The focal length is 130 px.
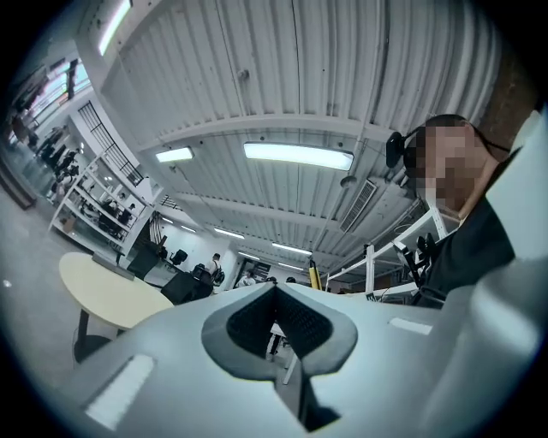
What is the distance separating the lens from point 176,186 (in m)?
3.368

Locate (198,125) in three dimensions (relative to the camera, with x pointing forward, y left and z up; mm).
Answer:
(1527, 1144, 1399)

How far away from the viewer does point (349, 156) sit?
1072mm

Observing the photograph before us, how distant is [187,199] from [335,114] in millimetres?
4120

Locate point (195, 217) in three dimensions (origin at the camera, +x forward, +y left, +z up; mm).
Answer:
(4558, 3053, 19)

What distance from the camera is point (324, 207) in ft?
7.755

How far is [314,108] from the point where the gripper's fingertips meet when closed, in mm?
1616

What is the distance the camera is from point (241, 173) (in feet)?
7.429

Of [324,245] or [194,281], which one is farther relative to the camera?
[324,245]

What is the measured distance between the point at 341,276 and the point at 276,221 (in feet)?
6.607

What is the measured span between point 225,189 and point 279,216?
1.400 metres

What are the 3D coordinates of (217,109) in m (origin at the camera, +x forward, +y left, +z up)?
(1.329, 0.747, 1.434)

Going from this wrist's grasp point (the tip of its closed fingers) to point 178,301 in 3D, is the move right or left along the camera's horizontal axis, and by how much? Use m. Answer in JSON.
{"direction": "left", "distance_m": 1.238}

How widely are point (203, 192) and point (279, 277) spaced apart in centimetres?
435.1

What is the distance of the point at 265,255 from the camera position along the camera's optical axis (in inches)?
202.47

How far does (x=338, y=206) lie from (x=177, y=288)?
290.8 cm

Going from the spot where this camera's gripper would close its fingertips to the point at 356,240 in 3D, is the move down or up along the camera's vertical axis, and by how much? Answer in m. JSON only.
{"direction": "down", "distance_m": 0.523}

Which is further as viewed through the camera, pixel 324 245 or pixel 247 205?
pixel 324 245

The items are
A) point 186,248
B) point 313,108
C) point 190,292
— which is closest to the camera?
point 313,108

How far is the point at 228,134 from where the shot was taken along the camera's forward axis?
1.582 meters

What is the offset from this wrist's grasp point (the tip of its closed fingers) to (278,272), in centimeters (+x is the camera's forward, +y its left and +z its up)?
(514.0, -17.0, -226.1)

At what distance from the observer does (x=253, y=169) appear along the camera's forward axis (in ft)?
6.933

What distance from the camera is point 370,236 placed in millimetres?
2108

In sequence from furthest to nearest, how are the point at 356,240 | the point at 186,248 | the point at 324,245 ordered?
the point at 186,248, the point at 324,245, the point at 356,240

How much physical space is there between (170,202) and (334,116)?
704.7cm

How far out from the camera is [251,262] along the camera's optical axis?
5402 millimetres

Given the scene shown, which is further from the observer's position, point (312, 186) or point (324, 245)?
point (324, 245)
